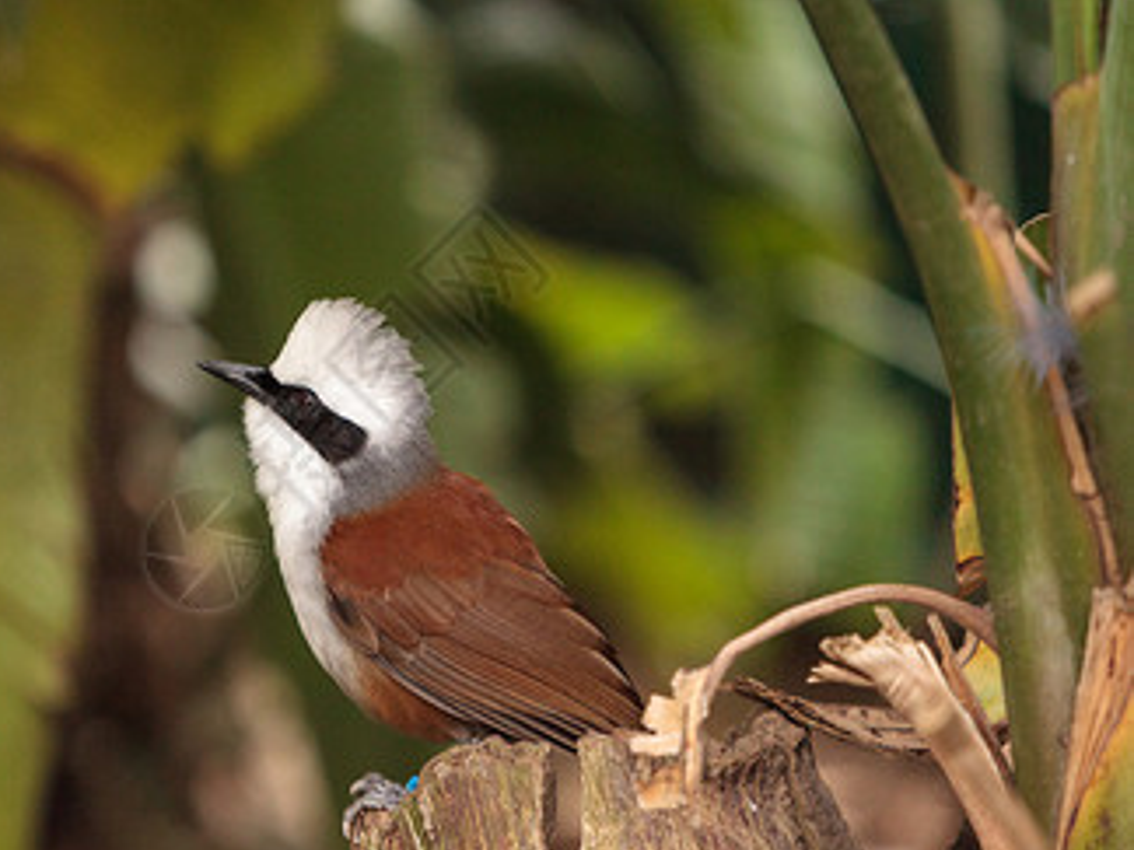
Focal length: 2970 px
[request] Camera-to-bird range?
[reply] ~81.0 centimetres
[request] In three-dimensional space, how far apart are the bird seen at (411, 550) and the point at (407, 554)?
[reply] ~0.2 centimetres
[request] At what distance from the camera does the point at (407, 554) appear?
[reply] ~81.2 centimetres
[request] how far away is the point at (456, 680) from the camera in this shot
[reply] ~83.5 centimetres
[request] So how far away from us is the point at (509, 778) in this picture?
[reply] ~81.3 centimetres
